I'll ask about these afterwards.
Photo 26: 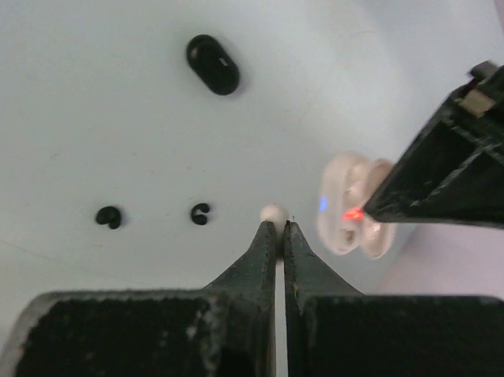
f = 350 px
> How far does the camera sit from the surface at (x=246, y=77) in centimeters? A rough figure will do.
40
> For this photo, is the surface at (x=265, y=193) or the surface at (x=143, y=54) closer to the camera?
surface at (x=143, y=54)
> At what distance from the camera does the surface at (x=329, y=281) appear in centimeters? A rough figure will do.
8
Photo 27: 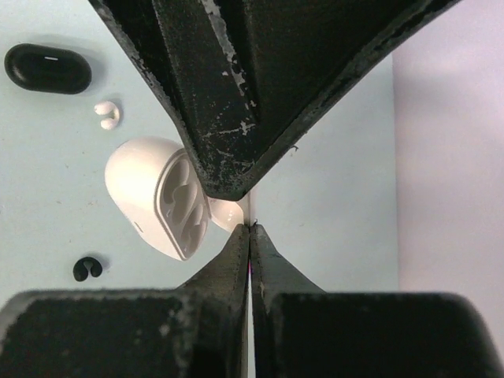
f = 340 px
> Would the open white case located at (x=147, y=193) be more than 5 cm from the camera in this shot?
Yes
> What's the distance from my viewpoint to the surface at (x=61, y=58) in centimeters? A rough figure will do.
30
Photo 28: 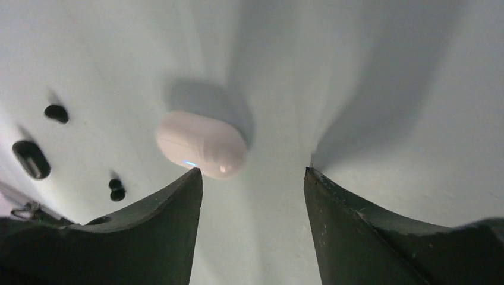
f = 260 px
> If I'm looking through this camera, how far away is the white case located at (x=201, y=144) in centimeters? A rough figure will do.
15
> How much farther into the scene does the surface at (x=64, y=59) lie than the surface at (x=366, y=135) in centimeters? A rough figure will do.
10
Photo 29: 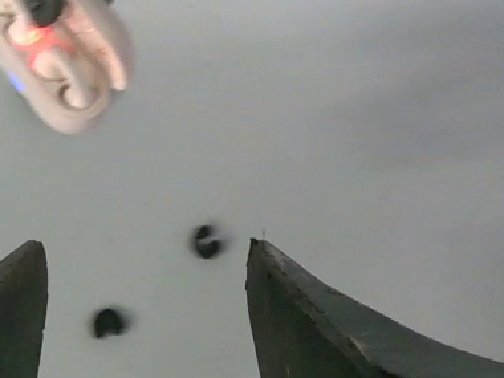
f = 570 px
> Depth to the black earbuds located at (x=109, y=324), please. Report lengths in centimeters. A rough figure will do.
43
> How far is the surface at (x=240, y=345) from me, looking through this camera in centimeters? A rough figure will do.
46
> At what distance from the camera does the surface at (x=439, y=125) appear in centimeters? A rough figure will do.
55
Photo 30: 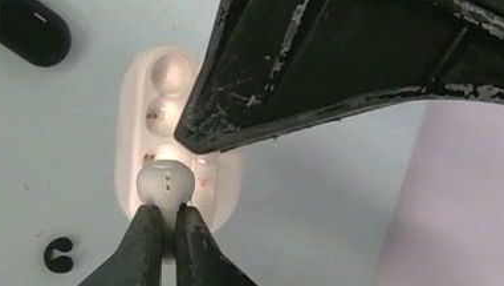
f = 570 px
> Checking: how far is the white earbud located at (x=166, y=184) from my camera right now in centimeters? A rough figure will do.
14
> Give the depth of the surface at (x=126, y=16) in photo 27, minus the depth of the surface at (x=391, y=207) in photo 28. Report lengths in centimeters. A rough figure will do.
-6
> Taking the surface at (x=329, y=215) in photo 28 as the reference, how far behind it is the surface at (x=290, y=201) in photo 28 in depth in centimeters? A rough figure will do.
7
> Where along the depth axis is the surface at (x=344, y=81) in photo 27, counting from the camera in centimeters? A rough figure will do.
7
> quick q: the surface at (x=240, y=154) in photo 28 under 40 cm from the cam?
Yes
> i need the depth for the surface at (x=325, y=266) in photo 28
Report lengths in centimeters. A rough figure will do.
10
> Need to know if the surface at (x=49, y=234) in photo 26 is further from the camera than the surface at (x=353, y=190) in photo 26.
Yes
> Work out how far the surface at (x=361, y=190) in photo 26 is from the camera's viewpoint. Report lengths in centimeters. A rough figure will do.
20
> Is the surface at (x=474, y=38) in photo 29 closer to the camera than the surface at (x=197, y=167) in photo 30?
No
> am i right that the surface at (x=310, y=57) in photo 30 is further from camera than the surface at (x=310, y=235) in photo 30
No
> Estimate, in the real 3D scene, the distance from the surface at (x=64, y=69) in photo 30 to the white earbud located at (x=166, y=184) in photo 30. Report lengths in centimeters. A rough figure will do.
30
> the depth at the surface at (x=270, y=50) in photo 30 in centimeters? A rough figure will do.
17
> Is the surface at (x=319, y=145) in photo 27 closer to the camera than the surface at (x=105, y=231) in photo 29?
No
